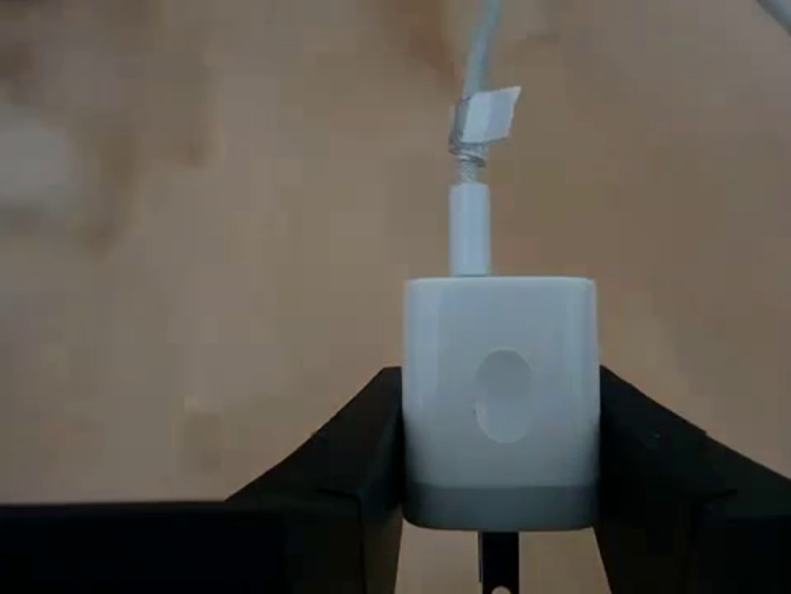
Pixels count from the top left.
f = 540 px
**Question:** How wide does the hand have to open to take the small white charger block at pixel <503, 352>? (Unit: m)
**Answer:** 0.03 m.

